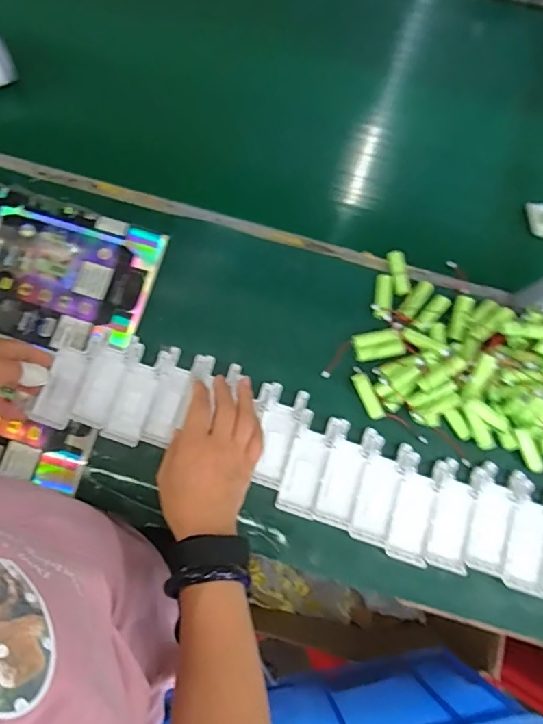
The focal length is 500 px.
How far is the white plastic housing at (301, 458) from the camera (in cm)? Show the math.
Edges: (312, 413), (288, 513)
Actual size: about 10.5 cm
Size in the image = sqrt((312 - 288)^2 + (513 - 413)^2) = 103 px
Distance from the camera = focal length * actual size / size in the image = 500 * 10.5 / 103 = 51.0 cm
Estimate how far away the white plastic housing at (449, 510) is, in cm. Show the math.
Edges: (455, 461), (444, 569)
Actual size: about 11.1 cm
Size in the image = sqrt((455 - 444)^2 + (569 - 461)^2) = 109 px
Distance from the camera = focal length * actual size / size in the image = 500 * 11.1 / 109 = 50.9 cm
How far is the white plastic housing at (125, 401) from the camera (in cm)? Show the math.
Edges: (142, 345), (111, 440)
Actual size: about 10.7 cm
Size in the image = sqrt((142 - 111)^2 + (440 - 345)^2) = 100 px
Distance from the camera = focal length * actual size / size in the image = 500 * 10.7 / 100 = 53.5 cm
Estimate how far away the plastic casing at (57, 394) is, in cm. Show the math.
Edges: (73, 348), (45, 425)
Actual size: about 8.9 cm
Size in the image = sqrt((73 - 45)^2 + (425 - 348)^2) = 82 px
Distance from the camera = focal length * actual size / size in the image = 500 * 8.9 / 82 = 54.3 cm
